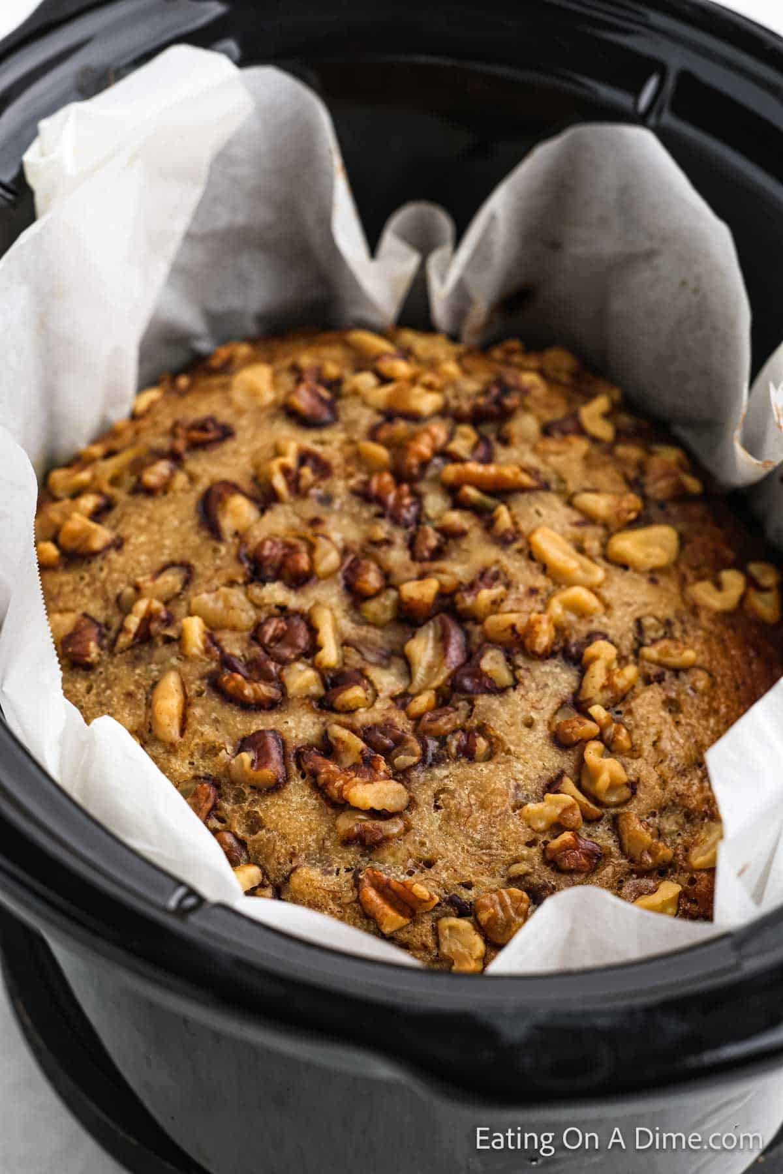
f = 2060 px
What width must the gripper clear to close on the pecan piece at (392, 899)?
Maybe 1.2 cm.
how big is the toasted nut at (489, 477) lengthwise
2.5 cm or so.
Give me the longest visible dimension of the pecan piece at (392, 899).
1.7 cm, roughly.
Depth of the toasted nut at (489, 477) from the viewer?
Roughly 52.7 cm from the viewpoint.
